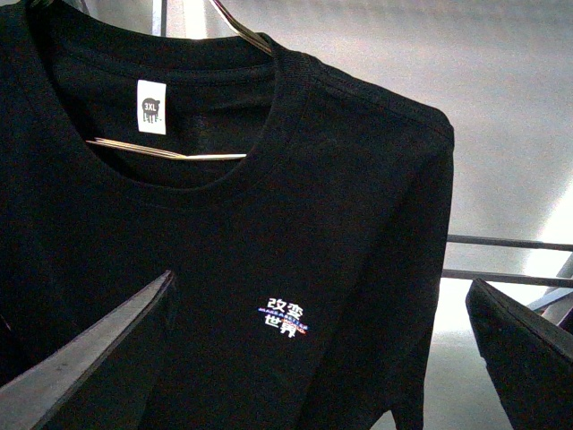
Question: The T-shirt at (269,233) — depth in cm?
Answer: 26.7 centimetres

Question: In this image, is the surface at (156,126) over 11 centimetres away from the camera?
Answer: yes

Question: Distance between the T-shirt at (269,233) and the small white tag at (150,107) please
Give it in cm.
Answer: 11.8 centimetres

